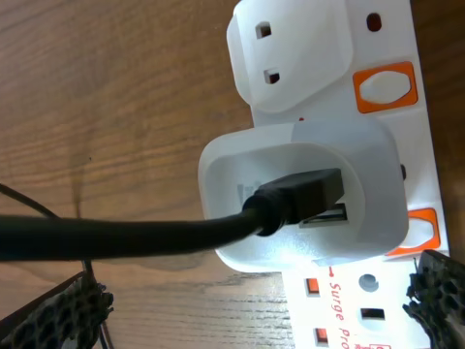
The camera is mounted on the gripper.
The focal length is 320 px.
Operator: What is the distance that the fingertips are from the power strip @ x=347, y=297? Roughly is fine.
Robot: 5 cm
